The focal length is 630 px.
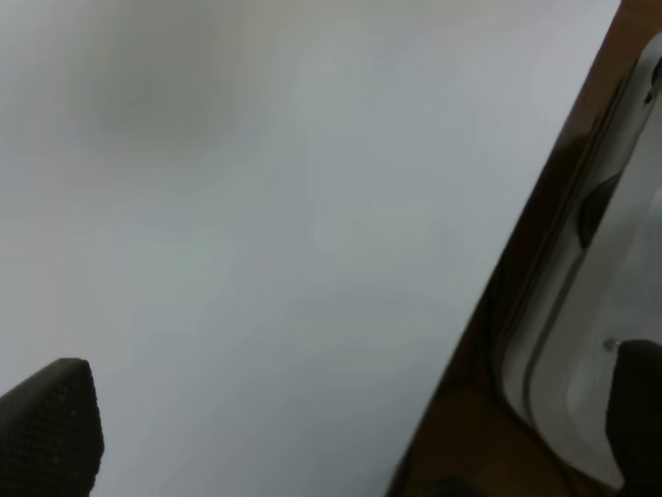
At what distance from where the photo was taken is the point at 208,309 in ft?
1.23

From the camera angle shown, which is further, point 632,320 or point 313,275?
point 632,320

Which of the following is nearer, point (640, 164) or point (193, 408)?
point (193, 408)

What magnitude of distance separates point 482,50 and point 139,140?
21.4cm

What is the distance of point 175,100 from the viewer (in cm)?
39.0

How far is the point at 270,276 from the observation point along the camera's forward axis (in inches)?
14.69

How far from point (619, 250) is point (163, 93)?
383mm

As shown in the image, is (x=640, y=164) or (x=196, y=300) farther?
(x=640, y=164)

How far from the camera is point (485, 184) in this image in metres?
0.37

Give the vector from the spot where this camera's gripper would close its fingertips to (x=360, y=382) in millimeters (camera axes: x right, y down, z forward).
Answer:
(11, 48, 241)

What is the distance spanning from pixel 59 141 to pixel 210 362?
0.548 ft

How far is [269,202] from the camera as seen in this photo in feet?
1.24

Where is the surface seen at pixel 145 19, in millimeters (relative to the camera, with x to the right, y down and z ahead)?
(-118, -144, 398)

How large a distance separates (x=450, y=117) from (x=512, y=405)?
1.053 feet

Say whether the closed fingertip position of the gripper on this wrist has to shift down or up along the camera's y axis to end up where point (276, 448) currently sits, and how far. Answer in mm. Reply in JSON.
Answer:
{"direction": "down", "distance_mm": 86}

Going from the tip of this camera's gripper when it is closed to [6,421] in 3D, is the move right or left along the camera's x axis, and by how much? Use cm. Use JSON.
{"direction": "left", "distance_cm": 5.1}

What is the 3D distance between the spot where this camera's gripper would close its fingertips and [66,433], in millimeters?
50

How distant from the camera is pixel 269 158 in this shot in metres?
0.38

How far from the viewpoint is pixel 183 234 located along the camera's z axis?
381 mm

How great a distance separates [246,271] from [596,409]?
1.078ft

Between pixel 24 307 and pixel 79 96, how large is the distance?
0.13 meters

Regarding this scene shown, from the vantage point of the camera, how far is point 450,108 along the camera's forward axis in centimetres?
37.3

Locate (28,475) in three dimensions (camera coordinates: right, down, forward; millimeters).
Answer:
(-46, 34, 96)

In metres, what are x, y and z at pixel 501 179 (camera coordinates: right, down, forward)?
(0.096, -0.041, 0.366)

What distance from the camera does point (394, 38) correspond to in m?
0.38
